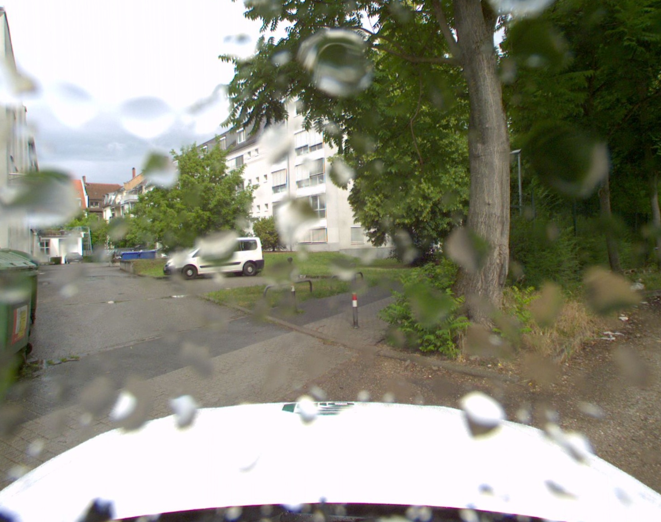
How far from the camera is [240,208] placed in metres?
28.8

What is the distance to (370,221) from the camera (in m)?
21.6

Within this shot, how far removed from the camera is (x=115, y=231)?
71106 mm

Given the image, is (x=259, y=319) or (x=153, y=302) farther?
(x=153, y=302)

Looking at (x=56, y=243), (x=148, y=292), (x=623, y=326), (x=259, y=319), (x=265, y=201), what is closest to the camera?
(x=623, y=326)

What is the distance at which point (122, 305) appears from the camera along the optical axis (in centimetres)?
1080

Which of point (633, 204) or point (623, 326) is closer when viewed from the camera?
point (623, 326)

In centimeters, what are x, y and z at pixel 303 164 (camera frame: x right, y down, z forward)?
(-263, -898, 4086)

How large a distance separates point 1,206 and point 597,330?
50.4 ft

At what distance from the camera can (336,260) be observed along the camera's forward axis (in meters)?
31.4

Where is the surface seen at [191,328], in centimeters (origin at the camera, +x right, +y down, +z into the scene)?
(-241, 114, 757)

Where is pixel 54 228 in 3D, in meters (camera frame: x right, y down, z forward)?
(-50.26, -5.88, 77.64)

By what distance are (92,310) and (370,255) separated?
30612 mm

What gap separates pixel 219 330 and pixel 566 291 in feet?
19.0

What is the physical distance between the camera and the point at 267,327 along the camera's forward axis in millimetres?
7708

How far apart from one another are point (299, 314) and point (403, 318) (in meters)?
3.36

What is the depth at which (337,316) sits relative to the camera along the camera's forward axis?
8243 mm

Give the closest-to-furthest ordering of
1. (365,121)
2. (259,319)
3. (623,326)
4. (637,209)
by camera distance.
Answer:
(365,121)
(623,326)
(259,319)
(637,209)

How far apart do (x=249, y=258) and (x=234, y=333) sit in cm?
1506

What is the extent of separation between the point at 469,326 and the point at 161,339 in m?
4.47

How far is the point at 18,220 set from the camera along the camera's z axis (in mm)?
17260

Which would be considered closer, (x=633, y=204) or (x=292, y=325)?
(x=292, y=325)

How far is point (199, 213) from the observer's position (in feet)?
90.7
